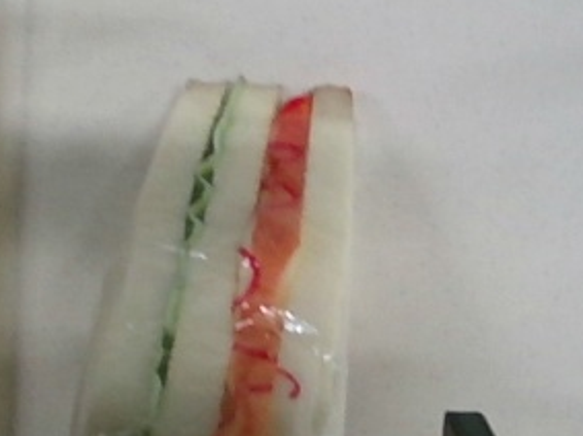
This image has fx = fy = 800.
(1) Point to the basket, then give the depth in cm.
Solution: basket not visible
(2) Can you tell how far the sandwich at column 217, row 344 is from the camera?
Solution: 17.3 cm
